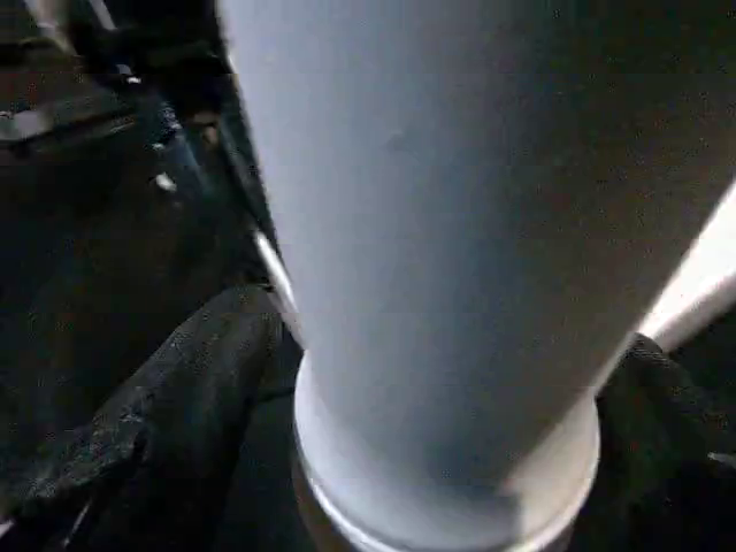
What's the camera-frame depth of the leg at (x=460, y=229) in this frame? 4.2cm
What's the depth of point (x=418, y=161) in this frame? 3.9cm
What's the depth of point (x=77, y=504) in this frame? 5.8cm
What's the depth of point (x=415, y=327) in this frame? 5.1cm
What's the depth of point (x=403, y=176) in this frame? 4.0cm
